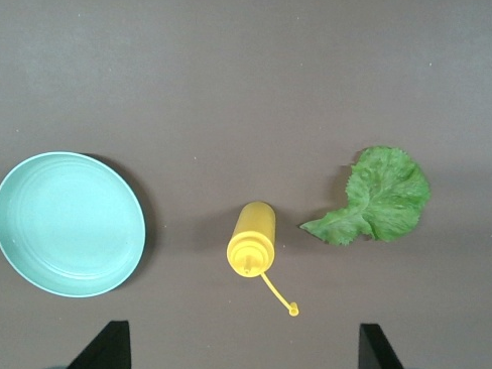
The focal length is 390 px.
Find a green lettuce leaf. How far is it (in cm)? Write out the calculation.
Location: (388, 191)
Endpoints: (343, 244), (412, 160)
Span in pixels = sqrt((412 - 343)^2 + (244 - 160)^2) = 109 px
True span ≈ 14.0 cm
Depth = focal length * true span / span in pixels = 390 * 14.0 / 109 = 50.1 cm
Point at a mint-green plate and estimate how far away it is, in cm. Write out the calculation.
Location: (68, 218)
Endpoints: (69, 152), (69, 295)
Span in pixels = 295 - 152 = 143 px
True span ≈ 19.5 cm
Depth = focal length * true span / span in pixels = 390 * 19.5 / 143 = 53.2 cm
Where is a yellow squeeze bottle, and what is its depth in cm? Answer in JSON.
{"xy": [249, 251], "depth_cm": 37.3}
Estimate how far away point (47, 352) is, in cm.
57.3
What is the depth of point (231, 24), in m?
0.467
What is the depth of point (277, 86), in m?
0.482
